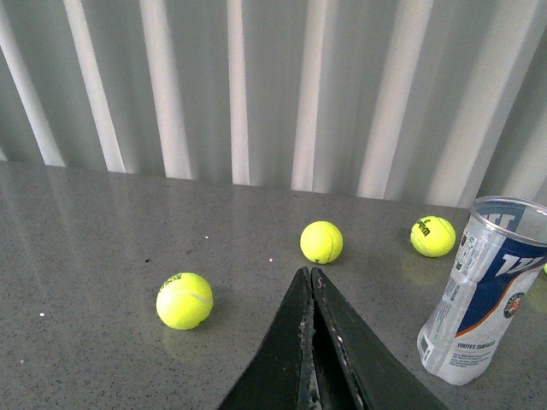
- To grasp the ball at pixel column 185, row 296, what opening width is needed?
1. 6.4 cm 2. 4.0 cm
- 1. 6.4 cm
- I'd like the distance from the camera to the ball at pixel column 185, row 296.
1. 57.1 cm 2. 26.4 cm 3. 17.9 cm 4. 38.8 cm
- 4. 38.8 cm
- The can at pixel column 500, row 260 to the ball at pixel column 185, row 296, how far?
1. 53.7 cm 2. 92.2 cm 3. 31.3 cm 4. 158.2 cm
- 3. 31.3 cm
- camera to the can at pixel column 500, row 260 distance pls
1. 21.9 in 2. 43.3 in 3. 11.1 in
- 3. 11.1 in
